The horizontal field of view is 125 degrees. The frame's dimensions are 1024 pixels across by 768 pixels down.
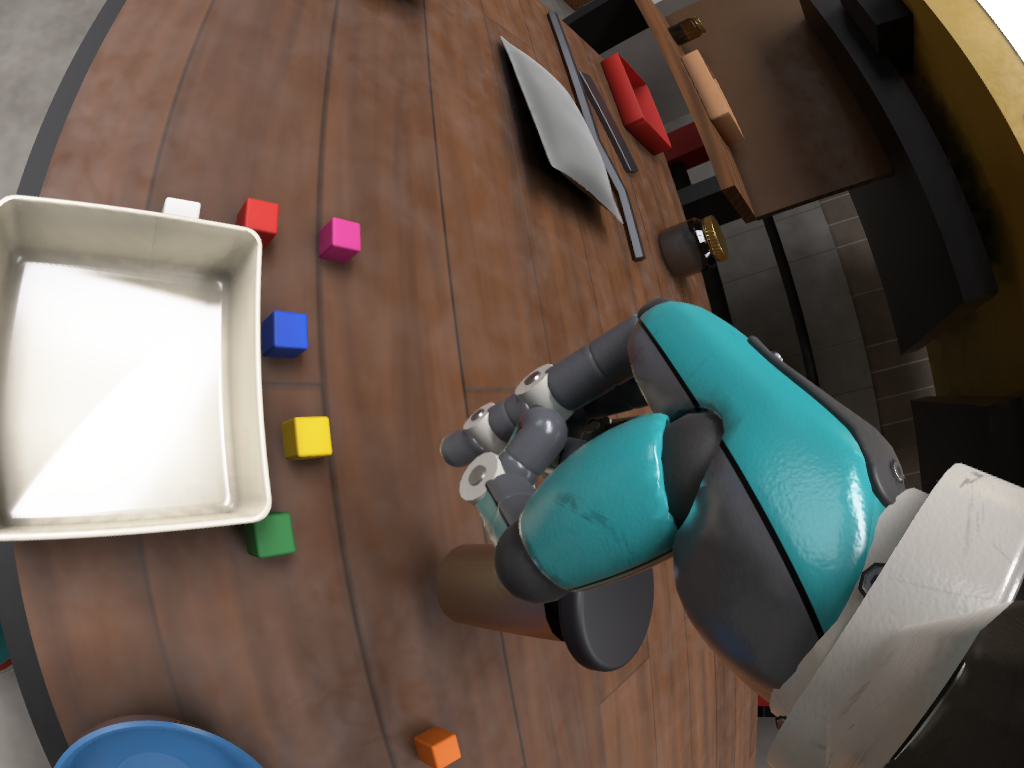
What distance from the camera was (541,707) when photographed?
344 mm

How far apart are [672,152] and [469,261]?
2.493m

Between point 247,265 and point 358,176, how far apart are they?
15.3cm

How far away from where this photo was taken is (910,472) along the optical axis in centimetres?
279.7

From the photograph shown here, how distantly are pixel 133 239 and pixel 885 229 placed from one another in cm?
265.2

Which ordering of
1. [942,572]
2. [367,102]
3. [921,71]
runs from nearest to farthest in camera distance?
1. [942,572]
2. [367,102]
3. [921,71]

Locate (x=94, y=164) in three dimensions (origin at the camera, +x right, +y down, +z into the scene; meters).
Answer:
(-0.239, -0.126, 0.172)

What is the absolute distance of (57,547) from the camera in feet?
0.446

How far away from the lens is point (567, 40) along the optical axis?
77.7 cm

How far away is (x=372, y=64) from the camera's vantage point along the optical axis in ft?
1.172

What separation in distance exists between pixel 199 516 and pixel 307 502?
0.069m

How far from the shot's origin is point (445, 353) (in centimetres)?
35.7

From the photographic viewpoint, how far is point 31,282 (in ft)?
0.466

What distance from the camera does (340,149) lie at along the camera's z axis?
0.316 metres

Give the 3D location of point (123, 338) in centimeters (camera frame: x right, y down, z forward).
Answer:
(-19.8, -2.3, 18.1)

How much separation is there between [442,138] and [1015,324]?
1760 millimetres

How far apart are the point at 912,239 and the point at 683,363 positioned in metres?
1.995

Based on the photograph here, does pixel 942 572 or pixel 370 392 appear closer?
pixel 942 572

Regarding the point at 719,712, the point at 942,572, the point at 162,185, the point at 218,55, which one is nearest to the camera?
the point at 942,572

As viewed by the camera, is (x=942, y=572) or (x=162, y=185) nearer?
(x=942, y=572)

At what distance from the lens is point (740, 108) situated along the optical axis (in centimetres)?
154.9

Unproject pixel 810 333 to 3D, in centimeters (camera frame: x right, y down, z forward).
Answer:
(250.8, -42.4, 338.7)

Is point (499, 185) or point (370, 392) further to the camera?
point (499, 185)
